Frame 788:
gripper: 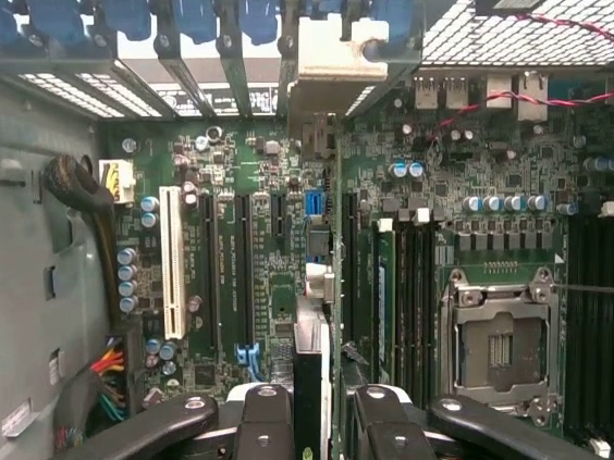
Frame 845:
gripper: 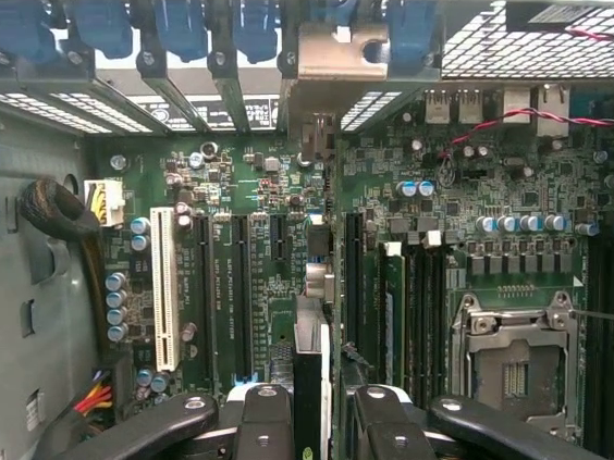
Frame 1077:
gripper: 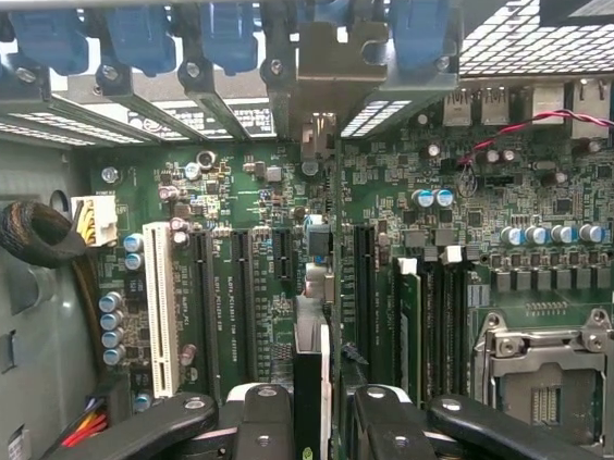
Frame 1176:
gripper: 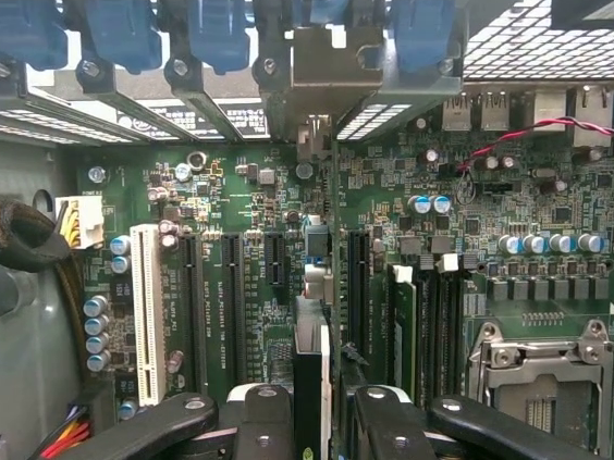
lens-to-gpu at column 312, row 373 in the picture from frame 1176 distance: 5.2 inches.
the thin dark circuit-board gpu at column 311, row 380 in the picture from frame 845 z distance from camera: 4.9 inches.
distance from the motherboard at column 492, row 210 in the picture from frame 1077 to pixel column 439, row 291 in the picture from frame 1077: 2.0 inches.
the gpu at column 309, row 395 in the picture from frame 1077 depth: 5.0 inches.
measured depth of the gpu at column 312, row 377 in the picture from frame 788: 4.8 inches.
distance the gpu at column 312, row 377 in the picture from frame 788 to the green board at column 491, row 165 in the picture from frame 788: 7.7 inches.
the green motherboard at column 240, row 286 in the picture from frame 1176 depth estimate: 8.2 inches.
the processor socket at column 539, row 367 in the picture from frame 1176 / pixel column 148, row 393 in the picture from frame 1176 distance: 7.6 inches.
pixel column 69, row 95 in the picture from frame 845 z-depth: 5.3 inches.
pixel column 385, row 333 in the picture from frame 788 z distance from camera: 9.9 inches.
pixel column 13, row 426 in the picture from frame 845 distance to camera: 6.2 inches.
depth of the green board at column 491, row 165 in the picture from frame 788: 10.3 inches.
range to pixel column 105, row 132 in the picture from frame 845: 8.3 inches.
